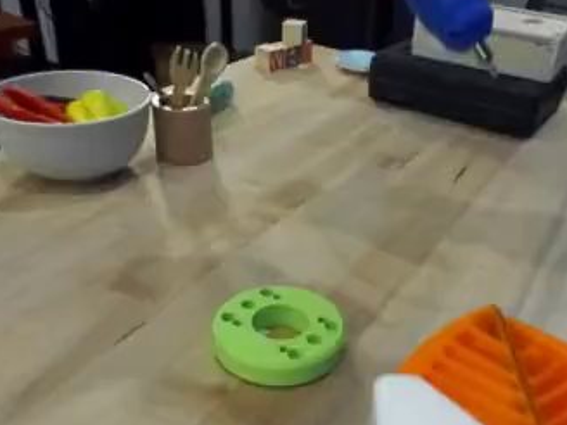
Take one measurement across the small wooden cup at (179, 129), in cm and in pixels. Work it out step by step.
Physical span ~ 5.6 cm
Edge pixels: (154, 129), (211, 129)
Apparent span = 211 - 154 = 57 px
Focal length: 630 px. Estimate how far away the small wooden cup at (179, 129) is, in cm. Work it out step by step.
Distance = focal length * physical span / apparent span = 630 * 5.6 / 57 = 61.9 cm
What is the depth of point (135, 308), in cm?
45.4
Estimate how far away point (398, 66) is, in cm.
81.3
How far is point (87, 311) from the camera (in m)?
0.447
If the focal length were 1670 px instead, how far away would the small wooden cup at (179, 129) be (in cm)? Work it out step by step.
Distance = focal length * physical span / apparent span = 1670 * 5.6 / 57 = 164.1 cm
